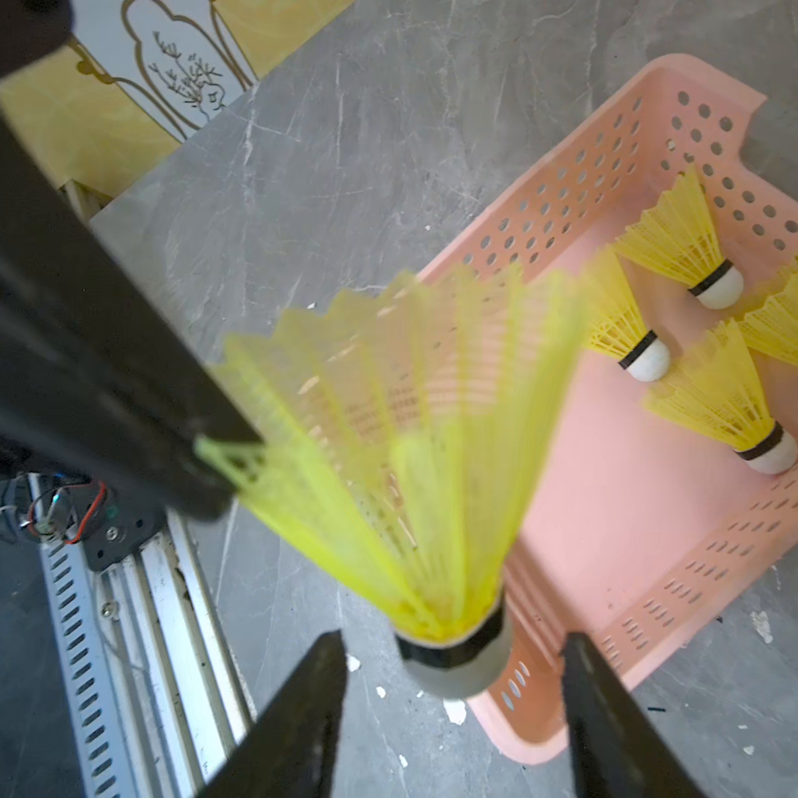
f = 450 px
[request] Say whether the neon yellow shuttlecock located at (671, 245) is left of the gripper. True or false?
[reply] false
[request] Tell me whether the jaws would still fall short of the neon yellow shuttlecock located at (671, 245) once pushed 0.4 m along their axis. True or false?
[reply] false
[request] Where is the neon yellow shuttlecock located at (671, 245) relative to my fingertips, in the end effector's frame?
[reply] right: 0.135 m, then up: 0.046 m, then forward: 0.222 m
